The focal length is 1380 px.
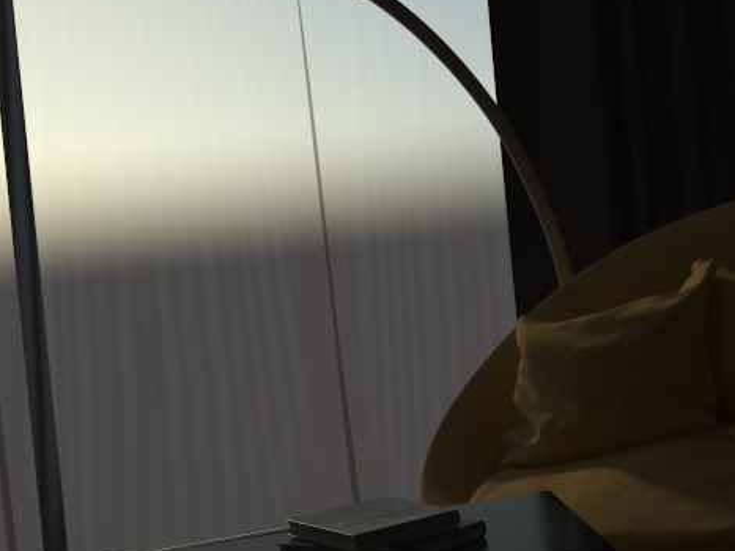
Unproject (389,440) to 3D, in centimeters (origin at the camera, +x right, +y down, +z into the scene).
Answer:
(8, 57, 498)

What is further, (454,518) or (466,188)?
(466,188)

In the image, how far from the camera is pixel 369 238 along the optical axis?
16.2 ft

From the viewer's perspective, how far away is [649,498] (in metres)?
2.73

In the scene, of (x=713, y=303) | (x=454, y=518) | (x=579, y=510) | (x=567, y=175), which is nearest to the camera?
(x=454, y=518)

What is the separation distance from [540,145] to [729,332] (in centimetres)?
171

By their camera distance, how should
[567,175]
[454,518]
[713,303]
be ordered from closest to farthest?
[454,518], [713,303], [567,175]

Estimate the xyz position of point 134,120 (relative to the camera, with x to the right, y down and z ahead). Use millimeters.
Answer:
(-768, -526, 4853)

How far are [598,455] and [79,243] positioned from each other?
232 centimetres

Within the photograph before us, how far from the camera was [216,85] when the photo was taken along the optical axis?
16.0 feet

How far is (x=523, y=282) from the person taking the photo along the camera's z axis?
4670 millimetres

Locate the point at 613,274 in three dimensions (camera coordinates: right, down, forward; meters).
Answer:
(0.65, 0.00, 3.66)

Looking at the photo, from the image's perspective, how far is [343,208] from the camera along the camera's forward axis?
16.4 feet

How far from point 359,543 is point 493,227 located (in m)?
3.34

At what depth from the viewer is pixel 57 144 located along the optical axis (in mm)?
4826

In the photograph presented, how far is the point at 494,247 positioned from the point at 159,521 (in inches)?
57.5

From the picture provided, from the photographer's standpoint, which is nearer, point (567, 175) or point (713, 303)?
point (713, 303)

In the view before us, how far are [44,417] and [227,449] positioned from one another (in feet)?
1.92

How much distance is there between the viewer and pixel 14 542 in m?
4.81

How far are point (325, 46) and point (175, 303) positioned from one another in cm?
102

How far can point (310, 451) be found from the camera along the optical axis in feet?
16.2

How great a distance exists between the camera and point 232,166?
4.91m

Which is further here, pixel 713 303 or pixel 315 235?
pixel 315 235
